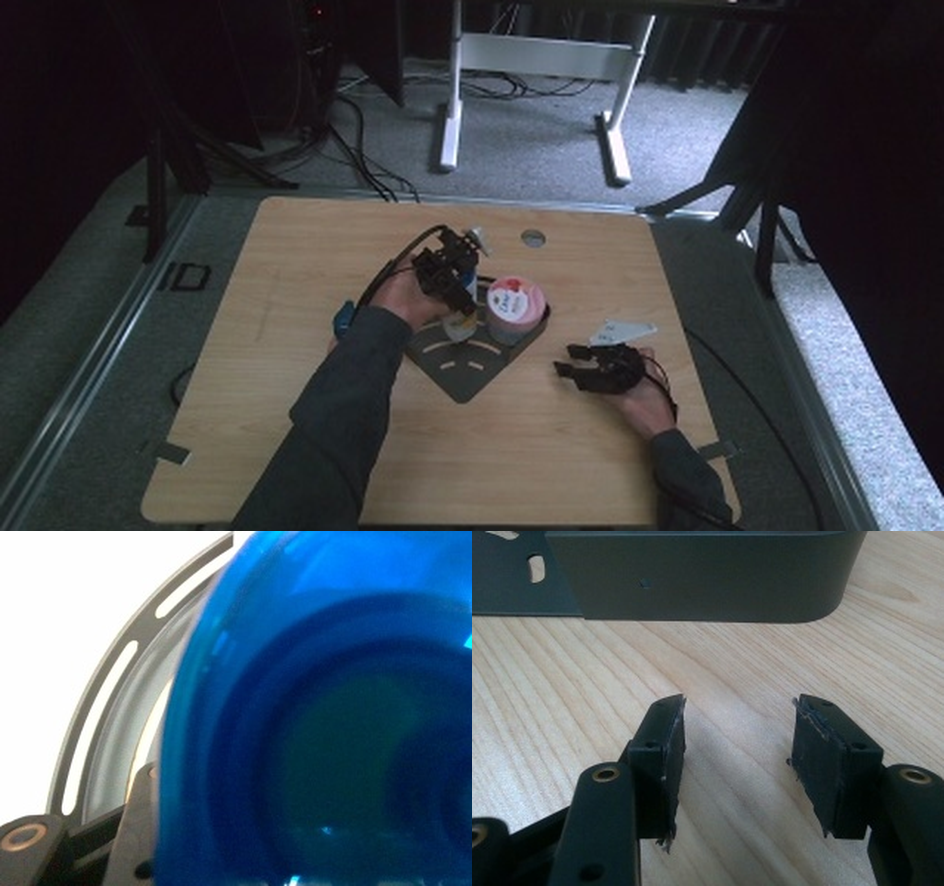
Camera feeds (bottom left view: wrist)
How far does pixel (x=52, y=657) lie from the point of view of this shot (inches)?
Somewhere near 9.3 in.

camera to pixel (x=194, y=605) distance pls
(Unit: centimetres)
22.7 cm.

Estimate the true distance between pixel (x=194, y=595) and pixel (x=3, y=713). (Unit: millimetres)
Roughly 155 mm.

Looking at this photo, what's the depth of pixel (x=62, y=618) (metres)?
About 0.239 m.

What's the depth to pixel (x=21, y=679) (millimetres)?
Its depth is about 237 mm.

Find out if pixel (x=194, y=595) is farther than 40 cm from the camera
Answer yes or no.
No

